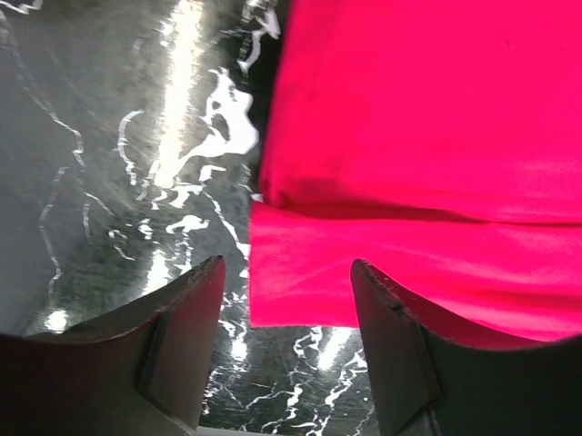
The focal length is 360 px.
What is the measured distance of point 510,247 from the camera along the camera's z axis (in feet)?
0.671

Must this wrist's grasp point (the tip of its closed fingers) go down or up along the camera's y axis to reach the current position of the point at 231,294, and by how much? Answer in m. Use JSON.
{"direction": "down", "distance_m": 0.028}

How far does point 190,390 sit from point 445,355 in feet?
0.235

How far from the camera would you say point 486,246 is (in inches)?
7.95

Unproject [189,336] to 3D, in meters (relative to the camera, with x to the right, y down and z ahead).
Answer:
(-0.028, 0.032, 0.098)

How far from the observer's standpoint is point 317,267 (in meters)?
0.203

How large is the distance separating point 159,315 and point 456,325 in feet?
0.228

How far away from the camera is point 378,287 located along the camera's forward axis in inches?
4.31

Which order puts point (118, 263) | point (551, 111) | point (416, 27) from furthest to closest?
point (118, 263) → point (551, 111) → point (416, 27)

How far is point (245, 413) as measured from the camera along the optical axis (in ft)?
1.044

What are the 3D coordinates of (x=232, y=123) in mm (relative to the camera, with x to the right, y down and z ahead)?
(-28, -46, 166)

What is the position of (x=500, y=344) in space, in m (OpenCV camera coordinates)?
(0.038, 0.022, 0.063)

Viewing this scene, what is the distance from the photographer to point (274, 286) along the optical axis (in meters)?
0.207

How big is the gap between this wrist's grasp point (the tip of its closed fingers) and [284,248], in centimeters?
4.4

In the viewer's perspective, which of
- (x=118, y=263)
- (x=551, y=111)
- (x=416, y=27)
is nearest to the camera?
(x=416, y=27)

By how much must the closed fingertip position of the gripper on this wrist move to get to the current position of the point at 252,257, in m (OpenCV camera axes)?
(-0.020, 0.000, 0.044)

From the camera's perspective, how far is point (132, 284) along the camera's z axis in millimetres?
221

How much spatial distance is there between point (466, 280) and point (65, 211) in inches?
9.21

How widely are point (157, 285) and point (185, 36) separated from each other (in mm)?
146

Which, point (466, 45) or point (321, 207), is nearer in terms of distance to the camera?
point (466, 45)

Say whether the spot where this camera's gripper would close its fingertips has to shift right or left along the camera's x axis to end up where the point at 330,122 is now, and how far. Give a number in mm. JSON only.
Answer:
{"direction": "right", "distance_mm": 20}

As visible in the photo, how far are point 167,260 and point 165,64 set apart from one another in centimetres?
11.0

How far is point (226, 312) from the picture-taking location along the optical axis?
24.0 cm

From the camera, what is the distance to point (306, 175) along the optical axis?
17.5 centimetres

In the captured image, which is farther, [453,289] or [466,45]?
[453,289]

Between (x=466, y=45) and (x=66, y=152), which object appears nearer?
(x=466, y=45)

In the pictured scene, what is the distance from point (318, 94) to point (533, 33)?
0.305 ft
